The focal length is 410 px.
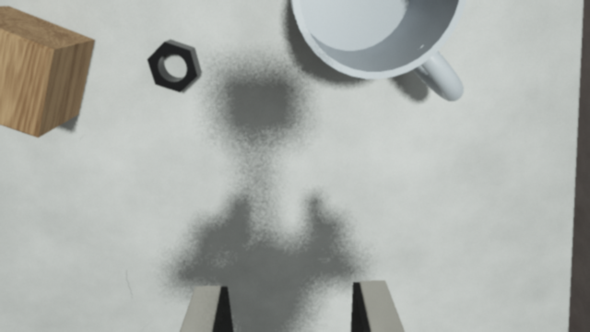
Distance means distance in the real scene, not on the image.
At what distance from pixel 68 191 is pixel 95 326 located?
12.1 cm

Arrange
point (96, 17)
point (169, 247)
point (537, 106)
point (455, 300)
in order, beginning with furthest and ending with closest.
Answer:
point (455, 300), point (169, 247), point (537, 106), point (96, 17)

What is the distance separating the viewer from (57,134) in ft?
0.87

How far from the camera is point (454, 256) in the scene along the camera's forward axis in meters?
0.31

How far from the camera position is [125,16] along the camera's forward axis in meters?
0.24

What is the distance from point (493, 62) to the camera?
253mm

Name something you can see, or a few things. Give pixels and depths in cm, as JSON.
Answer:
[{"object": "nut", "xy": [162, 72], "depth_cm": 24.2}, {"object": "mug", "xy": [384, 38], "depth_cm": 24.2}, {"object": "cube", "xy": [40, 72], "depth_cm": 20.2}]

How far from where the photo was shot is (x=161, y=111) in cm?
26.0

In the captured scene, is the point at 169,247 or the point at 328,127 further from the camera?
the point at 169,247

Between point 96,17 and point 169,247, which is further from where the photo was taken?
point 169,247

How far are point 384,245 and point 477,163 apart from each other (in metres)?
0.09

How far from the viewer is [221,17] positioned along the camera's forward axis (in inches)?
9.43

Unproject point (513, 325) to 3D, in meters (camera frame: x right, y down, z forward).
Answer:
(0.179, 0.130, 0.336)

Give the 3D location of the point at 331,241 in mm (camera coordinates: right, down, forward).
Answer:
(27, 55, 301)

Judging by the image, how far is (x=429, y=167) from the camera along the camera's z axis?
11.01 inches

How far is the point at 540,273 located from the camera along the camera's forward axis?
316mm

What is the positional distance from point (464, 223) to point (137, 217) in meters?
0.23

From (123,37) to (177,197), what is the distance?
0.11 meters
